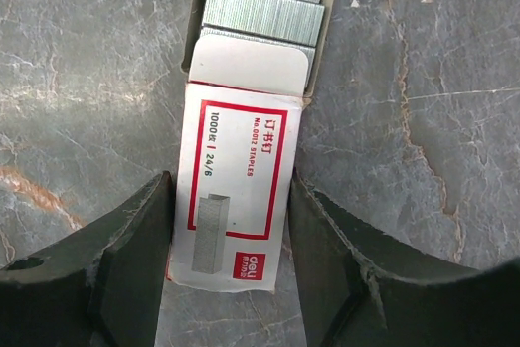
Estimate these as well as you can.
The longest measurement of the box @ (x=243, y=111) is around 8.2 centimeters.
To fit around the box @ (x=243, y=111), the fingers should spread 3.5 centimeters.
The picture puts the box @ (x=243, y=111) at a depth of 13.0 centimeters.
